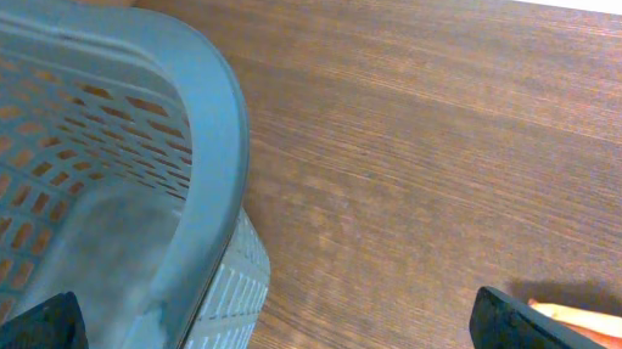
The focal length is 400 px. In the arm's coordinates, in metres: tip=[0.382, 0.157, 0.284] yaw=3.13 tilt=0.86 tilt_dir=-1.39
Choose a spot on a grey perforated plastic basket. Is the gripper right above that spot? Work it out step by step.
Grey perforated plastic basket: pixel (68, 130)
Spot straight below the gripper: (346, 328)
Offset right in the image ≈ -0.204 m
Offset up in the image ≈ 0.143 m
Image right, in the arm's axes = (cos(yaw), sin(yaw)) = (cos(3.13), sin(3.13)) = (-1.000, 0.012)
Image up, in the arm's axes = (-sin(yaw), cos(yaw)) = (-0.012, -1.000)
Move = offset right × image right + offset up × image up = -0.204 × (-1.000, 0.012) + 0.143 × (-0.012, -1.000) = (0.202, -0.145) m
Target = tip + move = (0.382, 0.157) + (0.202, -0.145) = (0.584, 0.012) m
Distance to move = √(0.202² + (-0.145)²) = 0.249 m
Lined up (within 0.02 m)? 0.249 ≥ 0.02, so no
